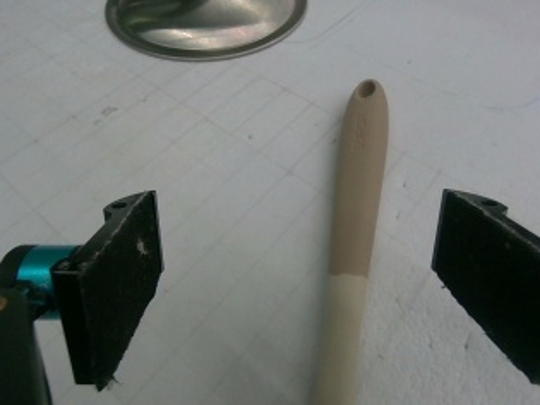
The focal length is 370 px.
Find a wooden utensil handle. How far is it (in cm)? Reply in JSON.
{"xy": [359, 206], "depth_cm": 16.8}
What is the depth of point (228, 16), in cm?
25.9
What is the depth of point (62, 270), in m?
0.063
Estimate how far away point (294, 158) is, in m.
0.194
